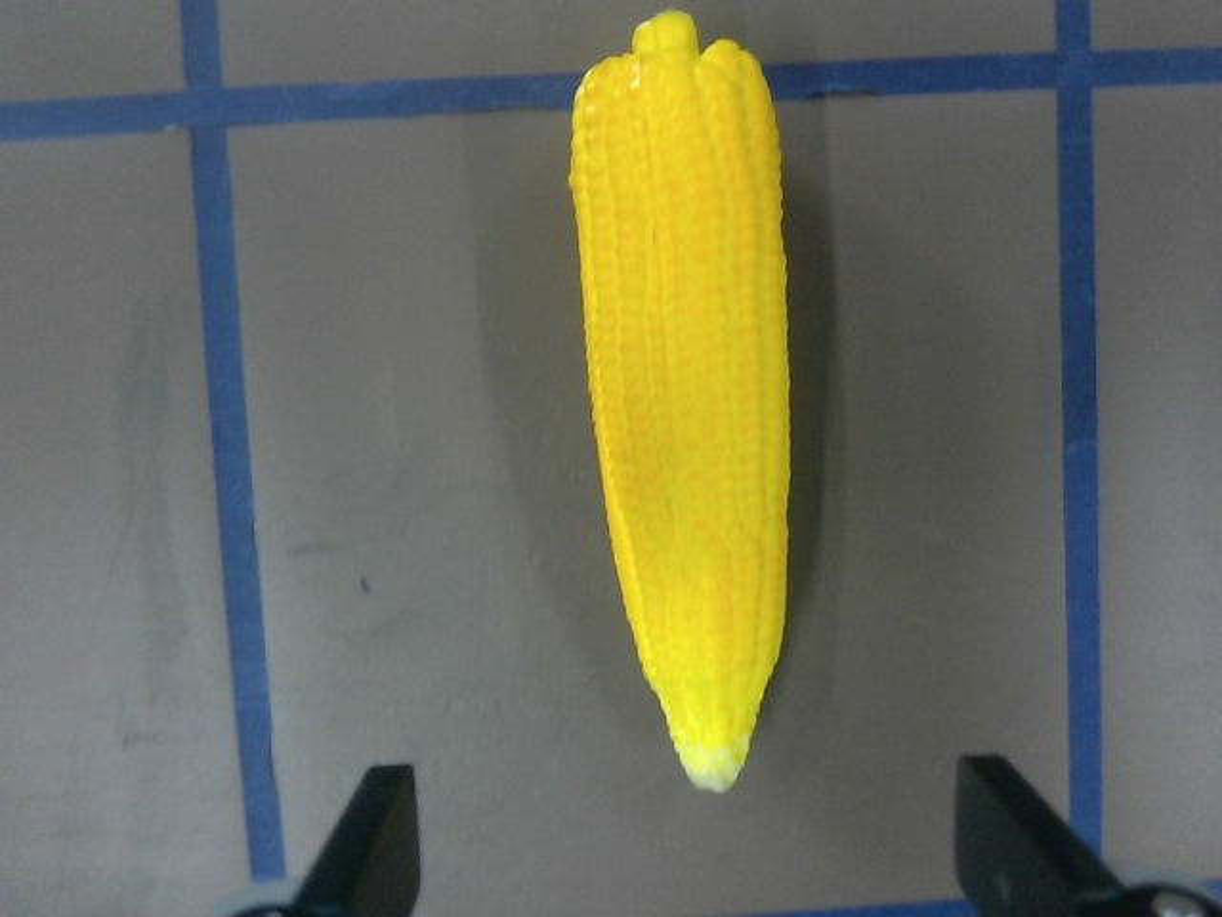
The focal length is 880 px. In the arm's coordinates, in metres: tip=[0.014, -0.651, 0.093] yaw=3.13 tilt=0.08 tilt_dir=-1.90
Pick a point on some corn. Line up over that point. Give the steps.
Corn: at (676, 148)
Where the gripper would land: (659, 692)
Gap right in the picture ≈ 0.005 m
Gap up in the picture ≈ 0.128 m
Picture right, in the arm's axes = (cos(yaw), sin(yaw)) = (cos(3.13), sin(3.13)) = (-1.000, 0.012)
Picture up, in the arm's axes = (-sin(yaw), cos(yaw)) = (-0.012, -1.000)
Move = gap right × picture right + gap up × picture up = 0.005 × (-1.000, 0.012) + 0.128 × (-0.012, -1.000) = (-0.007, -0.128) m
Goal = tip + move = (0.014, -0.651) + (-0.007, -0.128) = (0.007, -0.779) m
Length of the move = √((-0.007)² + (-0.128)²) = 0.128 m
Lined up before the move (within 0.02 m)? 0.128 ≥ 0.02, so no
